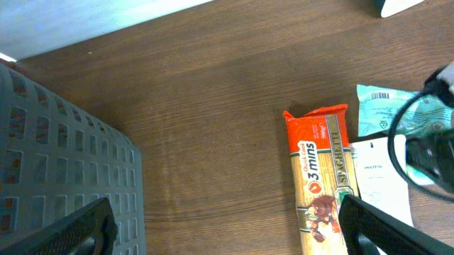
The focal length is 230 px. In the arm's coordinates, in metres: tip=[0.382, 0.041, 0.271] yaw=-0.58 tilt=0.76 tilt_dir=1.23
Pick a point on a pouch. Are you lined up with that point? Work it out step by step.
Pouch: pixel (386, 106)
Spot straight below the gripper: (265, 198)
Error right in the image: about 0.177 m
Error up in the image: about 0.128 m
Image right, in the arm's axes = (cos(yaw), sin(yaw)) = (cos(-0.58), sin(-0.58)) = (0.836, -0.548)
Image up, in the arm's axes = (-sin(yaw), cos(yaw)) = (0.548, 0.836)
Move = error right * image right + error up * image up = 0.177 * (0.836, -0.548) + 0.128 * (0.548, 0.836) = (0.218, 0.010) m
Target = tip + move = (0.382, 0.041) + (0.218, 0.010) = (0.600, 0.051) m
Distance to move = sqrt(0.218^2 + 0.010^2) = 0.218 m
Lined up (within 0.02 m)? 0.218 >= 0.02, so no
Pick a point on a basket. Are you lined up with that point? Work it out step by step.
Basket: pixel (64, 185)
Spot straight below the gripper: (265, 198)
Error right in the image: about -0.178 m
Error up in the image: about 0.013 m
Image right, in the arm's axes = (cos(yaw), sin(yaw)) = (cos(-0.58), sin(-0.58)) = (0.836, -0.548)
Image up, in the arm's axes = (-sin(yaw), cos(yaw)) = (0.548, 0.836)
Move = error right * image right + error up * image up = -0.178 * (0.836, -0.548) + 0.013 * (0.548, 0.836) = (-0.142, 0.108) m
Target = tip + move = (0.382, 0.041) + (-0.142, 0.108) = (0.240, 0.149) m
Distance to move = sqrt((-0.142)^2 + 0.108^2) = 0.178 m
Lined up (within 0.02 m)? 0.178 >= 0.02, so no
